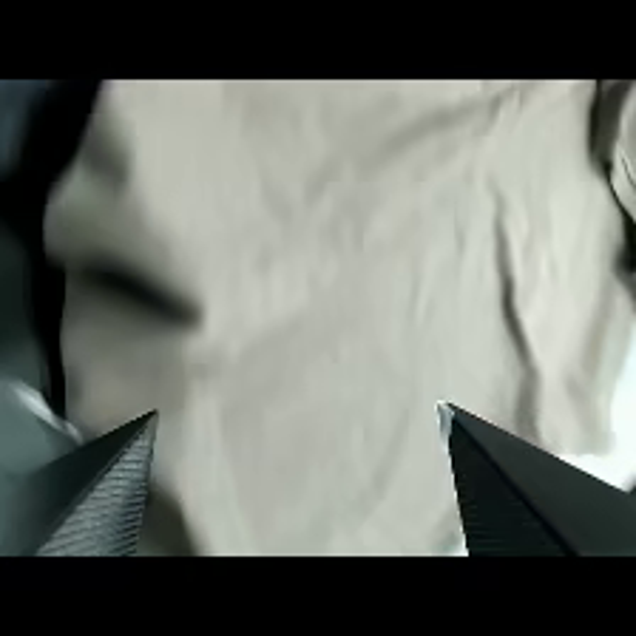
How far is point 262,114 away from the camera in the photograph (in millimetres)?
286

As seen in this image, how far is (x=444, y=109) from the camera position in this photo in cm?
37.0

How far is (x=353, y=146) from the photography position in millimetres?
329

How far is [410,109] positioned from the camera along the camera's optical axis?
0.351 m

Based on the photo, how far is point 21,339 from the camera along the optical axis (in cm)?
23.7

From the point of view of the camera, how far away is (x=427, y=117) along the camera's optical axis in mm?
362

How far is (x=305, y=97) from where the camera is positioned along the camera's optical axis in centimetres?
30.1

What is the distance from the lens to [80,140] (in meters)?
0.234

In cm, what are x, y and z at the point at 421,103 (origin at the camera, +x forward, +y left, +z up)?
(35.6, -6.5, 11.8)

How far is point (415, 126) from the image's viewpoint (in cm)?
35.7
